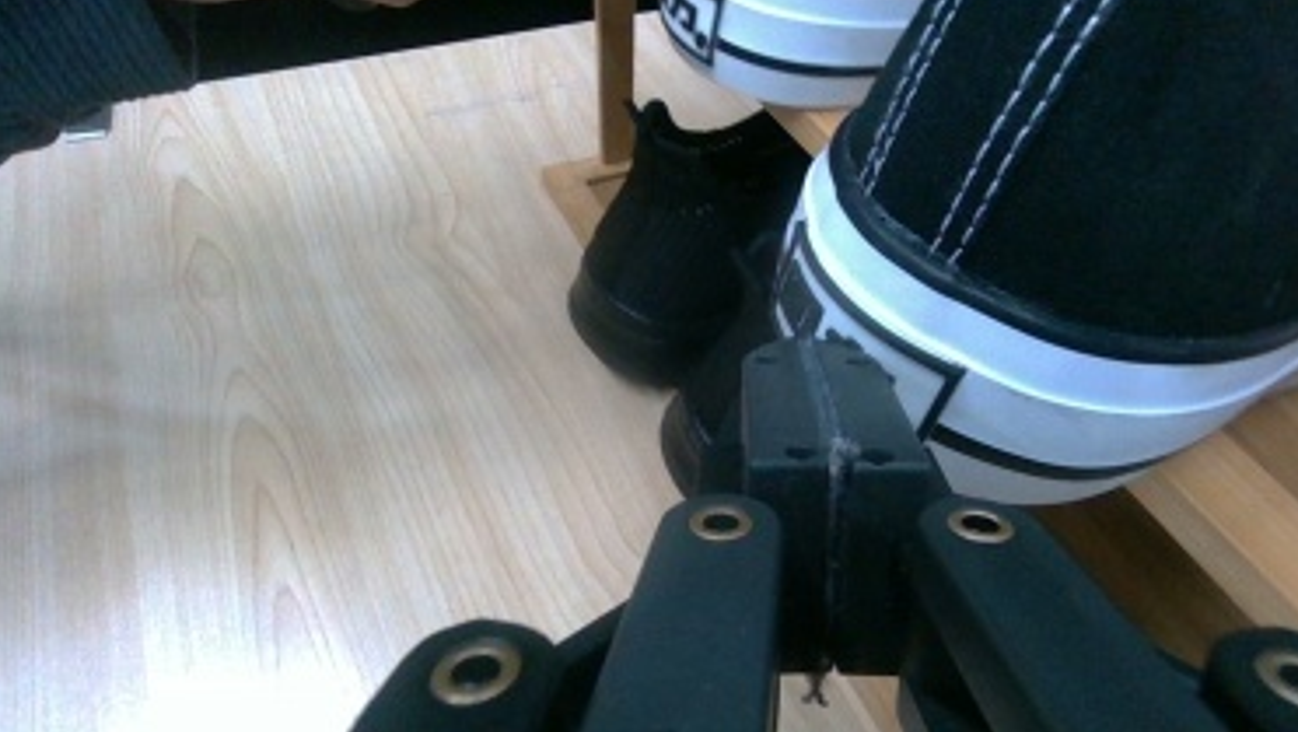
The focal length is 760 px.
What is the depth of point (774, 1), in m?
0.177
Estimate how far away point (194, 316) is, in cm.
36.7
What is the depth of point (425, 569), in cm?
30.5
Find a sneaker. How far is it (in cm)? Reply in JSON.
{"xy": [785, 19], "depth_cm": 17.9}
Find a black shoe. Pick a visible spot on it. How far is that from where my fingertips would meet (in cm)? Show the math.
Where the fingertips would meet: at (789, 429), depth ≈ 11.2 cm
Black shoe: at (708, 190), depth ≈ 29.8 cm
Forward = object depth − fingertip depth = 29.8 − 11.2 = 18.6 cm
Right of the fingertips ≈ -1.7 cm
Down from the fingertips ≈ -8.0 cm
Straight-line distance = √(forward² + right² + down²) = √(18.6² + (-1.7)² + (-8.0)²) = 20.3 cm
